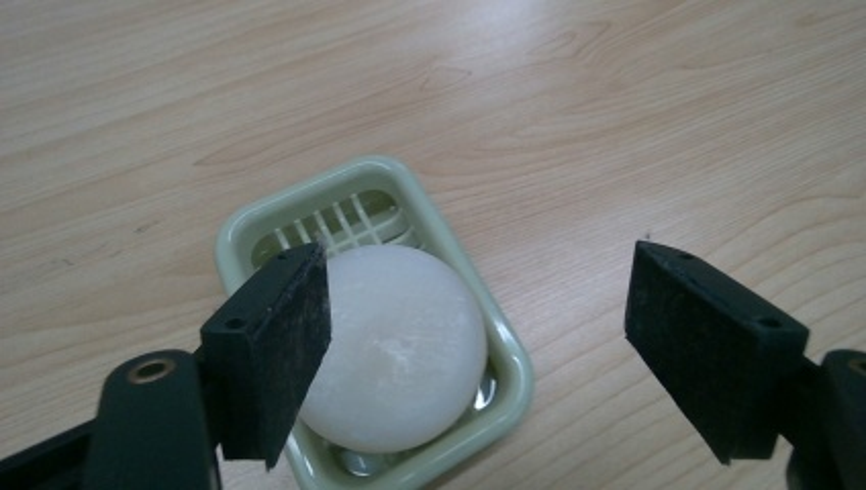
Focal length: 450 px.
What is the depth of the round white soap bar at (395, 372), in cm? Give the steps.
Actual size ≈ 6.2 cm
Opposite edges: (381, 451), (417, 250)
Size in the image = √((417 - 381)² + (451 - 250)²) = 204 px
Distance from the camera = focal length × actual size / size in the image = 450 × 6.2 / 204 = 13.7 cm
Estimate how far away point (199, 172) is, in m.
0.221
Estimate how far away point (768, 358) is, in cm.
6.5
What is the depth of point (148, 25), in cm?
26.6
